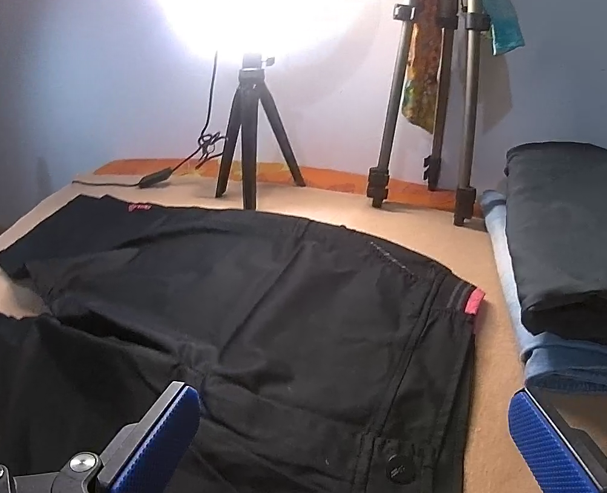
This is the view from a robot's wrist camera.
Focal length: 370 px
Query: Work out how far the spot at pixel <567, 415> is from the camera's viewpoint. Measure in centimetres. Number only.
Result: 20.8
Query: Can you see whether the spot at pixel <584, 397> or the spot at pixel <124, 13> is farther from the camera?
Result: spot at pixel <124, 13>
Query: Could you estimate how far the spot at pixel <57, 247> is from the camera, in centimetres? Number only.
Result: 39.3
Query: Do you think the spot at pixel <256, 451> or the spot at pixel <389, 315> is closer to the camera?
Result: spot at pixel <256, 451>
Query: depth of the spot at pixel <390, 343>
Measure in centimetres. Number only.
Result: 27.6
